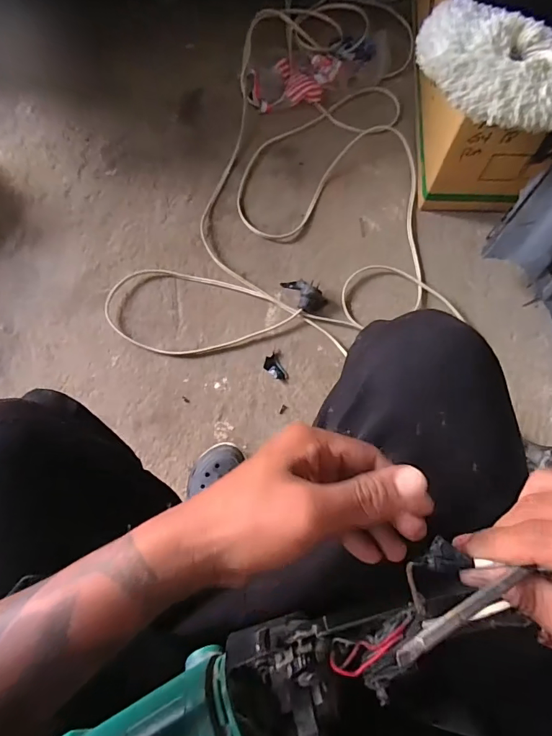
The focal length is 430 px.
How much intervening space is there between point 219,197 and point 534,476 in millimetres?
718

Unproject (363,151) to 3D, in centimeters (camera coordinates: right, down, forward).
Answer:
(16.5, -41.0, 81.1)

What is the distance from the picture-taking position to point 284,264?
30.22 inches

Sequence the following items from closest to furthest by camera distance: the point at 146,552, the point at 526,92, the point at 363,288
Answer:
the point at 146,552 < the point at 526,92 < the point at 363,288

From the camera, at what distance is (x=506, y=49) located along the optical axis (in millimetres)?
532

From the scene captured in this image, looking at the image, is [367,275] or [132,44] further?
[132,44]

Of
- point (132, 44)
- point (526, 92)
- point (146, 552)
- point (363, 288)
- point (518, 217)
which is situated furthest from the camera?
point (132, 44)

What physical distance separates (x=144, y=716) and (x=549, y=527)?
0.253 meters

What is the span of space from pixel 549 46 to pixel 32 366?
88.1 centimetres

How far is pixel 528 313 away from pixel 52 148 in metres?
0.921

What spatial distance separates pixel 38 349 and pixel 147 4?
0.761m

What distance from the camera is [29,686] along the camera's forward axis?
0.190 m

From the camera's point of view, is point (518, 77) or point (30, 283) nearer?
point (518, 77)

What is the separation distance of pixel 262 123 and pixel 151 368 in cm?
51.5

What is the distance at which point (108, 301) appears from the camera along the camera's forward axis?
754 mm

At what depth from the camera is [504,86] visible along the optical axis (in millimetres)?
507

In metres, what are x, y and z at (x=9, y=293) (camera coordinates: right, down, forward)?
(-0.473, -0.132, 0.761)

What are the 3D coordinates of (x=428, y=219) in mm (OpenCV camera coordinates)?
(276, -267, 773)

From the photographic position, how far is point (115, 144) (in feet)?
2.675

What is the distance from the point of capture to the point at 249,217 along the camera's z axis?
78.4 cm

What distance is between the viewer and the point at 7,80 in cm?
82.8

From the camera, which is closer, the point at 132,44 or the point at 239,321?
the point at 239,321

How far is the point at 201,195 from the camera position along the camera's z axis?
2.662 ft
